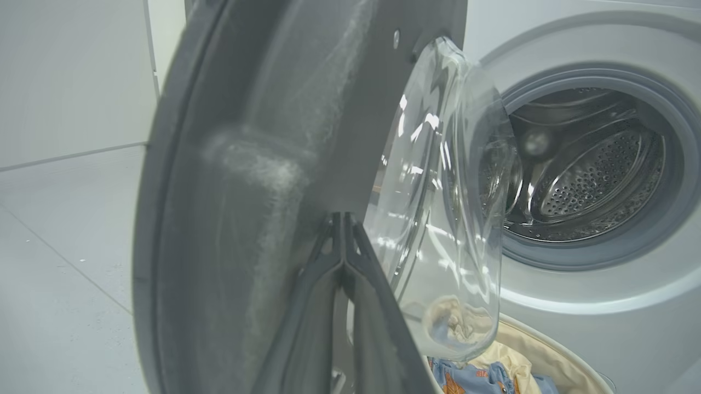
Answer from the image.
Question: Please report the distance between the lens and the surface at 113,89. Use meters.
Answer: 1.531 meters.

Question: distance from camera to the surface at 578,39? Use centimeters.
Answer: Maybe 35.8 centimeters.

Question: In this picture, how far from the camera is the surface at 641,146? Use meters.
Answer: It's about 0.622 meters away.

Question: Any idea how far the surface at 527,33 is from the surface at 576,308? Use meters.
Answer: Roughly 0.482 meters in a straight line.

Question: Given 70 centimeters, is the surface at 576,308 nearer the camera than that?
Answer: Yes

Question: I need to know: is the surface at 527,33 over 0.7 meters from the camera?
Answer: No

